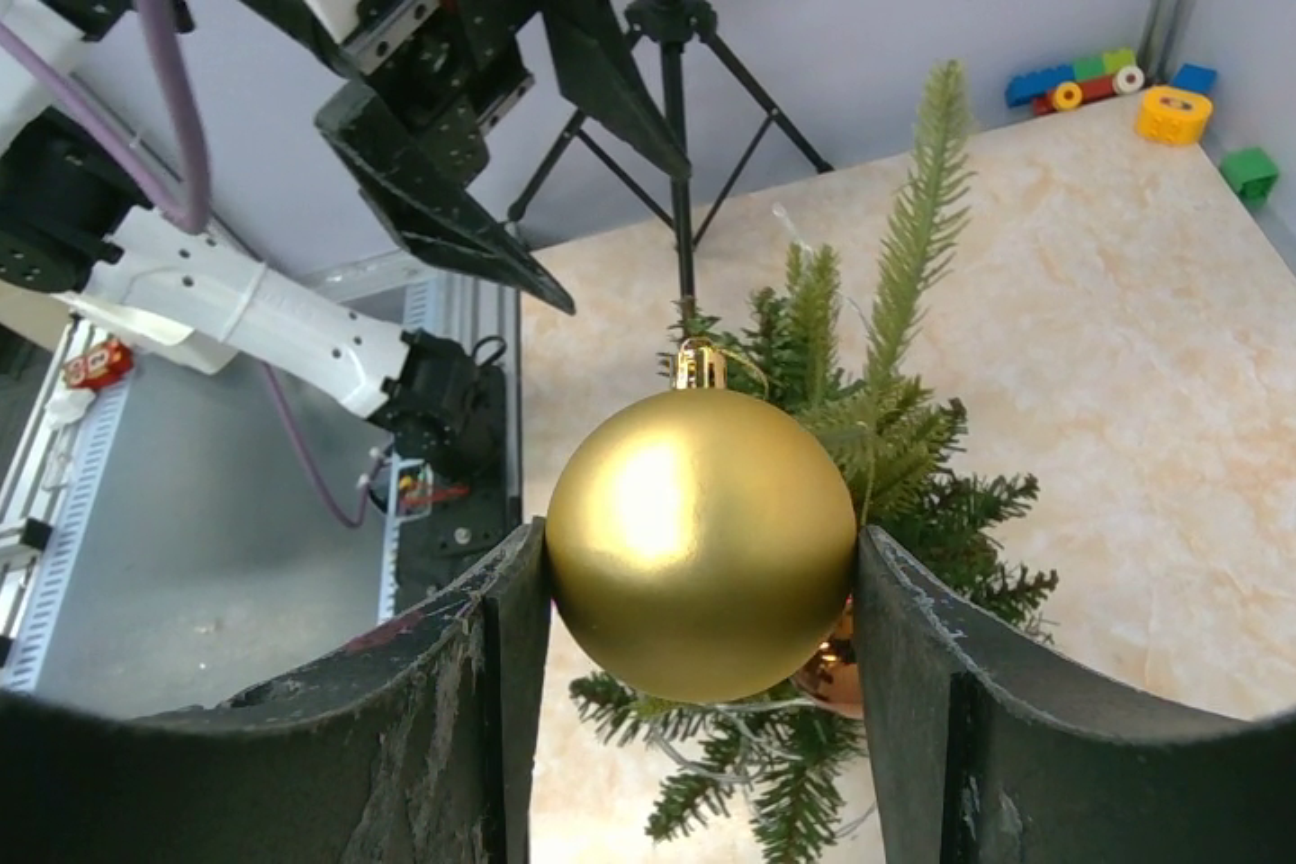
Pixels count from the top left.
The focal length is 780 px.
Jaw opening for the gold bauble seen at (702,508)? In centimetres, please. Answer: About 5.3 cm.
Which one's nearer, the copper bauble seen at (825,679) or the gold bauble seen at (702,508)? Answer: The gold bauble is nearer the lens.
